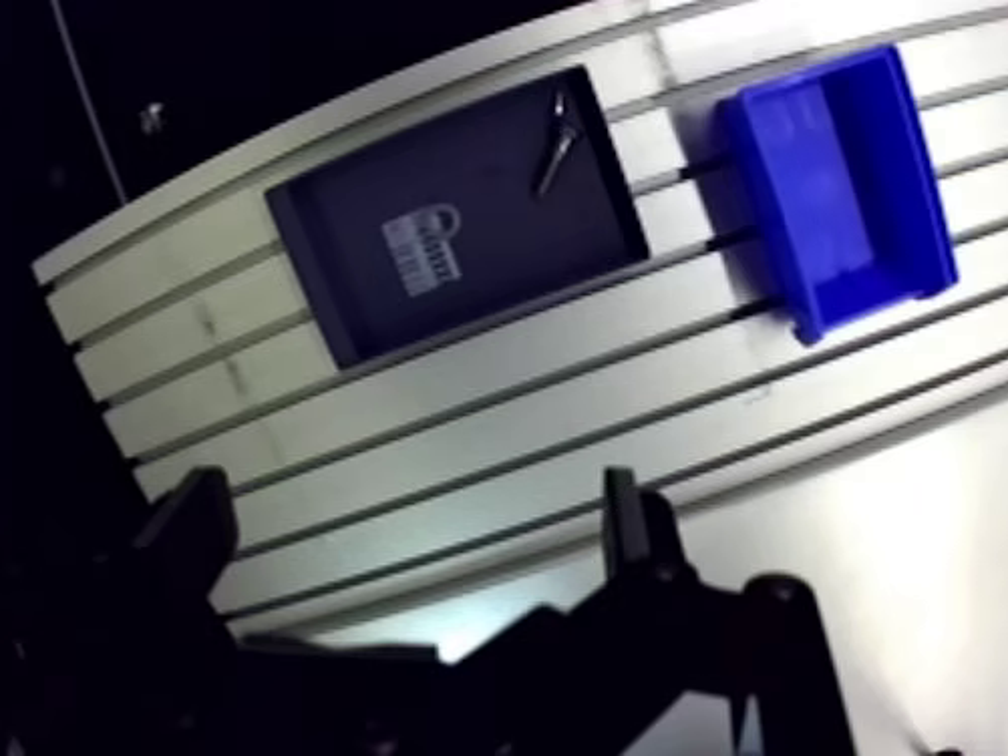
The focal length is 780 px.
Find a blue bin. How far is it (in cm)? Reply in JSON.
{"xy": [823, 127], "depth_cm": 45.7}
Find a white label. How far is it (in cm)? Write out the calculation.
Pixel: (421, 232)
Endpoints: (415, 209), (444, 282)
Span in pixels = sqrt((444 - 415)**2 + (282 - 209)**2) = 79 px
Real span ~ 5.0 cm
Distance = focal length * real span / span in pixels = 780 * 5.0 / 79 = 49.4 cm
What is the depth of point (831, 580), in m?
0.564
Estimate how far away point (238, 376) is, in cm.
51.0
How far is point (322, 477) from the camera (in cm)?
53.9
